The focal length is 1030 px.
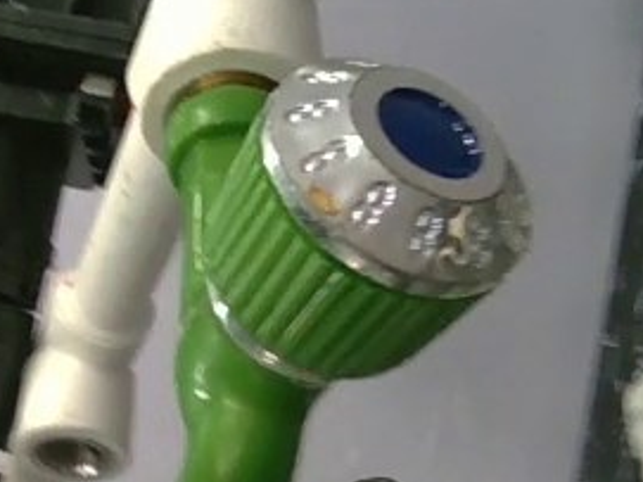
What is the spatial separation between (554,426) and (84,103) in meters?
0.58

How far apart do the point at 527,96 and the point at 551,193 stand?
0.08 meters

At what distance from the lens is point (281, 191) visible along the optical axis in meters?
0.13

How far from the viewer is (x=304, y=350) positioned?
0.14 metres

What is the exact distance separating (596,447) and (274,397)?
2.009 ft

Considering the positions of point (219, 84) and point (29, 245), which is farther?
point (29, 245)

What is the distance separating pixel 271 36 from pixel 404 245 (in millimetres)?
92

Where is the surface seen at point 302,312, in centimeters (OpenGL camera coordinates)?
(-0.3, -0.9, -13.6)

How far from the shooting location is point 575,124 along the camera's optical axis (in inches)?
34.52

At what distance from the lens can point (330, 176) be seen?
12.9 centimetres

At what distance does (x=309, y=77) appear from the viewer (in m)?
0.14

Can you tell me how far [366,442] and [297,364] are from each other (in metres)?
0.63

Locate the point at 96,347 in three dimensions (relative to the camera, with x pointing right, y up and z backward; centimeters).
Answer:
(-6.9, -3.2, -31.0)

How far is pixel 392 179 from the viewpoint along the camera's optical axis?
127 millimetres

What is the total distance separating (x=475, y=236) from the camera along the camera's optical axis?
0.13m

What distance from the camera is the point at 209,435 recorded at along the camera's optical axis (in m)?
0.16

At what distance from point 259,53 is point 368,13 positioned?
65.0 cm

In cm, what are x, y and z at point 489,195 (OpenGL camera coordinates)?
(1.9, 0.5, -13.2)

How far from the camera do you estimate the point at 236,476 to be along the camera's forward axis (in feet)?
0.51
